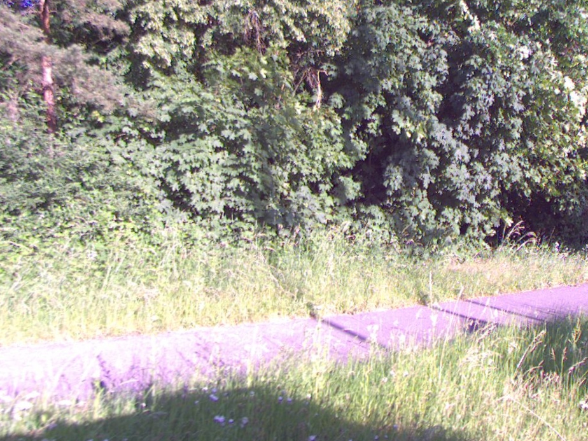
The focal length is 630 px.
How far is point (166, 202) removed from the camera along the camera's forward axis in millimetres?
10644

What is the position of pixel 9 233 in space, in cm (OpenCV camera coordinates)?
(-366, 17, 843)

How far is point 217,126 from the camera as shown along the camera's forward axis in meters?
10.8

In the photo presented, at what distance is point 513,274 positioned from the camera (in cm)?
1177

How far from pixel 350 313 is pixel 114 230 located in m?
3.41

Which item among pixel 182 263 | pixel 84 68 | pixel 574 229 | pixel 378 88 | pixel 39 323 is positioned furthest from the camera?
pixel 574 229

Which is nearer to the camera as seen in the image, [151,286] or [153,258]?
[151,286]

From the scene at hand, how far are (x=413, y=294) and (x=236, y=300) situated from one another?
3.06 meters

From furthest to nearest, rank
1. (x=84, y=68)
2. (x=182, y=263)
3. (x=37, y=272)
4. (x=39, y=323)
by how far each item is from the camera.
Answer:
(x=84, y=68) > (x=182, y=263) > (x=37, y=272) > (x=39, y=323)

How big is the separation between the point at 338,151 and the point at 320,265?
2.79 m

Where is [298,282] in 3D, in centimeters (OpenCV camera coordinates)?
(8, 86, 919)

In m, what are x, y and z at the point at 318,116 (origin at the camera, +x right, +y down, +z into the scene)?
(0.42, -1.67, 10.48)

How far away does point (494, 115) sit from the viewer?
12317 mm

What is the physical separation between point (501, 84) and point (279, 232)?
16.1ft

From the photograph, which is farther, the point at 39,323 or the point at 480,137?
the point at 480,137

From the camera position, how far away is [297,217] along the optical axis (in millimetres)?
10764

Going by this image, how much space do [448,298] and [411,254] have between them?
1.96 m

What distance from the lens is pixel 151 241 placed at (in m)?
9.66

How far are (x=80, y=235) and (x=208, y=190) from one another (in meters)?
2.31

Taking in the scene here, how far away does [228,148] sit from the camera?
1102 centimetres

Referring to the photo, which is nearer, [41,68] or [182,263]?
[182,263]

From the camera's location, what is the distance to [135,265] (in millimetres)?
8929

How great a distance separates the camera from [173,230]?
944cm
